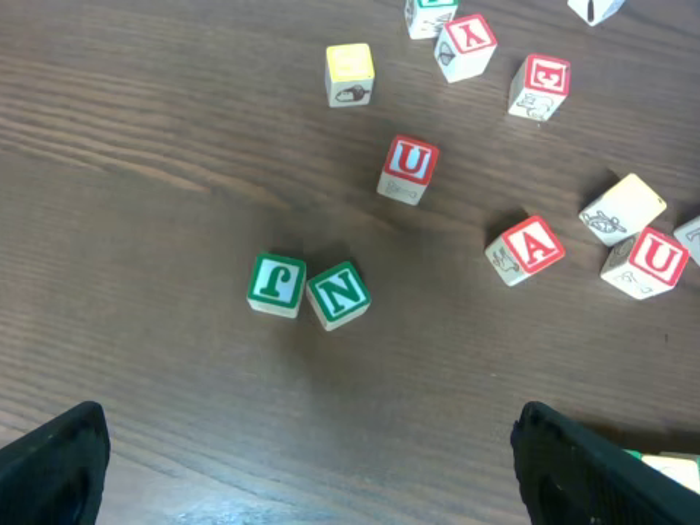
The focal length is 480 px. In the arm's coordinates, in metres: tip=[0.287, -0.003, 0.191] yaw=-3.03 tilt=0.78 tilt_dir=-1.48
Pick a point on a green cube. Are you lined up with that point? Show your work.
Green cube: at (279, 274)
Where the gripper would land if it went straight down: (296, 427)
Gap right in the image ≈ -0.012 m
Gap up in the image ≈ 0.086 m
Image right, in the arm's axes = (cos(yaw), sin(yaw)) = (cos(-3.03), sin(-3.03)) = (-0.994, -0.111)
Image up, in the arm's axes = (-sin(yaw), cos(yaw)) = (0.111, -0.994)
Move = gap right × image right + gap up × image up = -0.012 × (-0.994, -0.111) + 0.086 × (0.111, -0.994) = (0.021, -0.084) m
Goal = tip + move = (0.287, -0.003) + (0.021, -0.084) = (0.308, -0.087) m
Length of the move = √(0.021² + (-0.084)²) = 0.087 m
Lined up (within 0.02 m)? 0.087 ≥ 0.02, so no
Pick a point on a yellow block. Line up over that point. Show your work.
Yellow block: at (347, 57)
Where the gripper would land if it went straight down: (296, 427)
Gap right in the image ≈ 0.032 m
Gap up in the image ≈ 0.242 m
Image right, in the arm's axes = (cos(yaw), sin(yaw)) = (cos(-3.03), sin(-3.03)) = (-0.994, -0.111)
Image up, in the arm's axes = (-sin(yaw), cos(yaw)) = (0.111, -0.994)
Move = gap right × image right + gap up × image up = 0.032 × (-0.994, -0.111) + 0.242 × (0.111, -0.994) = (-0.005, -0.244) m
Goal = tip + move = (0.287, -0.003) + (-0.005, -0.244) = (0.282, -0.247) m
Length of the move = √((-0.005)² + (-0.244)²) = 0.244 m
Lined up before moving (within 0.02 m)? 0.244 ≥ 0.02, so no
